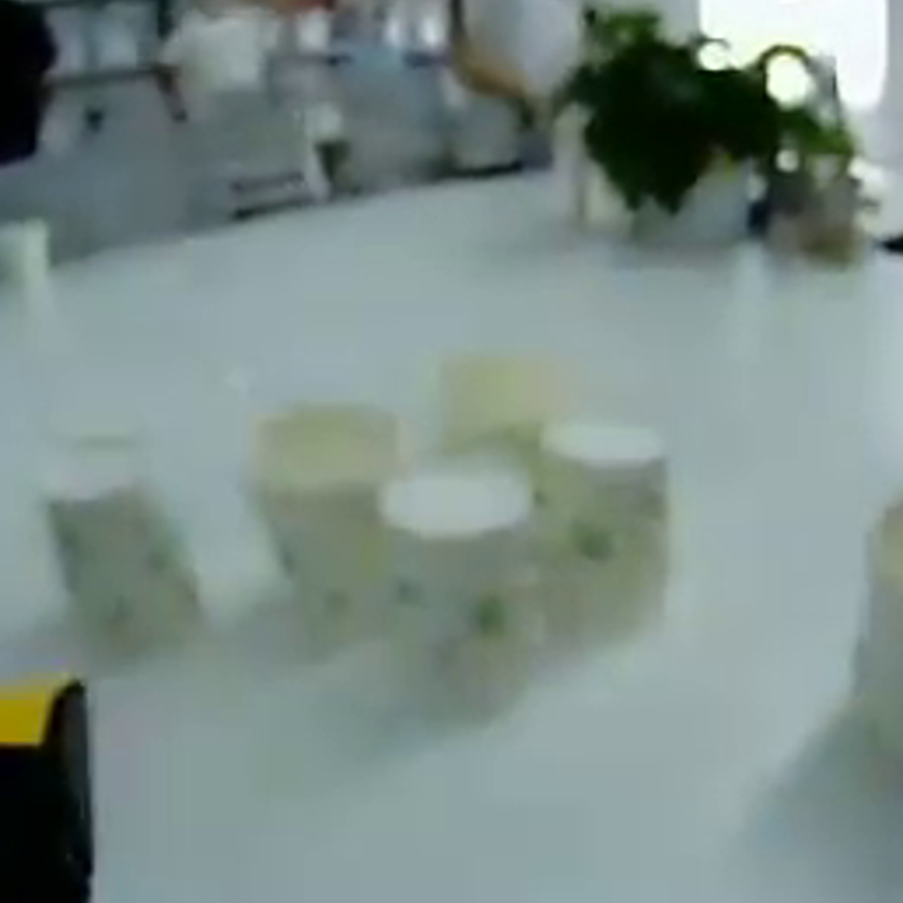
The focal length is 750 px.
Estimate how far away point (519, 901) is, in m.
0.184
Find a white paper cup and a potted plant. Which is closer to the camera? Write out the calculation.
White paper cup: pixel (600, 488), depth: about 27.1 cm
Potted plant: pixel (677, 131), depth: about 81.1 cm
Compare the depths: 27.1 < 81.1
Answer: white paper cup
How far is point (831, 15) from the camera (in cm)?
465.1
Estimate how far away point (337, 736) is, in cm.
24.8
